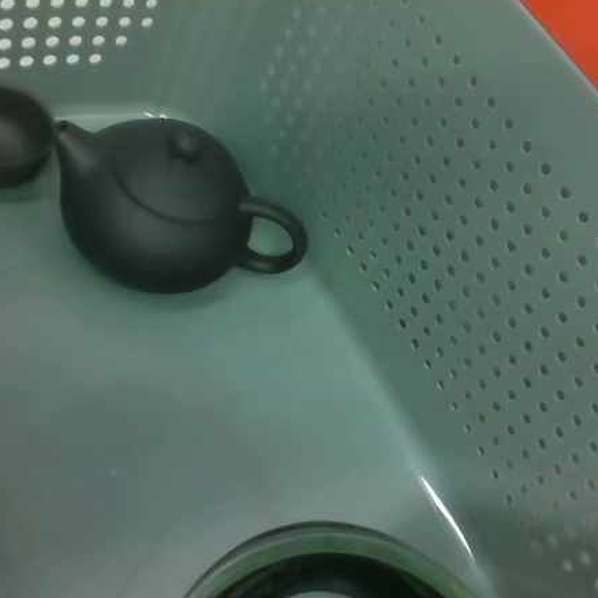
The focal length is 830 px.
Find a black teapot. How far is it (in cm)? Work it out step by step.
Pixel: (164, 223)
Edges: (62, 208), (269, 202)
Size in the image = sqrt((269 - 62)^2 + (208 - 202)^2) = 207 px
True size: about 8.9 cm
Depth = focal length * true size / size in the image = 830 * 8.9 / 207 = 35.7 cm
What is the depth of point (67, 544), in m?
0.29
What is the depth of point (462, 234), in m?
0.32
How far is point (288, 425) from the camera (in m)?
0.35
